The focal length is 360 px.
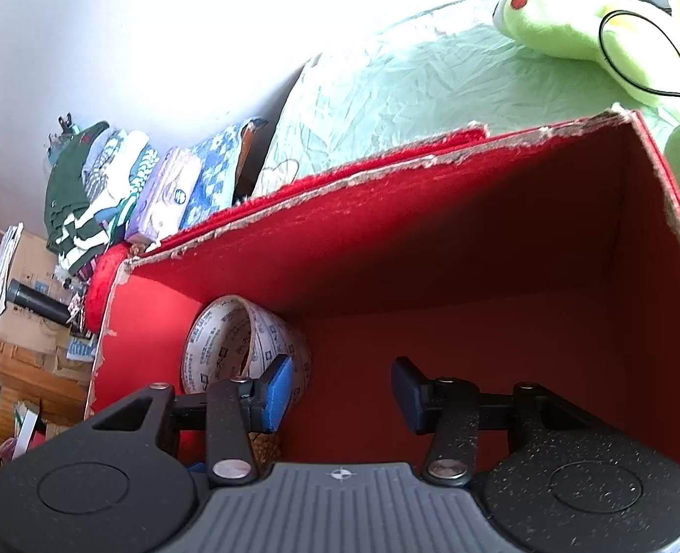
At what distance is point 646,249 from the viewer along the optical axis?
0.301ft

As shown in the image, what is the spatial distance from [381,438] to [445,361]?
64 millimetres

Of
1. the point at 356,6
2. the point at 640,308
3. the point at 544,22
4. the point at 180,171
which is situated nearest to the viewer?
the point at 640,308

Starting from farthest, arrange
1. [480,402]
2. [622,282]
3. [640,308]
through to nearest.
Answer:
[622,282] > [640,308] > [480,402]

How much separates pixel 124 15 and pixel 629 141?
2.321ft

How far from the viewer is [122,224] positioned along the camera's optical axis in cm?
59.9

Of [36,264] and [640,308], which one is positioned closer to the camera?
[640,308]

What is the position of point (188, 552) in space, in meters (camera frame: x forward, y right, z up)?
(0.035, -0.020, -0.037)

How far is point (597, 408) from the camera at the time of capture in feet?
0.494

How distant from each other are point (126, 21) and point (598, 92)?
0.693 m

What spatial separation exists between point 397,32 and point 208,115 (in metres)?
0.428

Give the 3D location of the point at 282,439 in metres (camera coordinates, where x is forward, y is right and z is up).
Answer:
(0.254, -0.044, -0.123)

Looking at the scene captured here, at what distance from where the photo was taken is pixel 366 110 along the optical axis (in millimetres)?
364

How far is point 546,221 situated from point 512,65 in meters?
0.243

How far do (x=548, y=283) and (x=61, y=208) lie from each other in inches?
28.80

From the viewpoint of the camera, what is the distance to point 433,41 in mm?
355

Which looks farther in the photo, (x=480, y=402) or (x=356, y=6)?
(x=356, y=6)

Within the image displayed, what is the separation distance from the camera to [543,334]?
18.5 centimetres

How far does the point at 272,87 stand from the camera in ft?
1.892

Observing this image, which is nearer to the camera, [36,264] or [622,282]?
[622,282]

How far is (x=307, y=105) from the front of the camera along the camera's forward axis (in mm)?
438

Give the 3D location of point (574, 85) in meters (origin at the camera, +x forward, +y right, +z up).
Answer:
(0.230, 0.198, 0.160)

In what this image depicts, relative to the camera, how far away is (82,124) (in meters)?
0.680
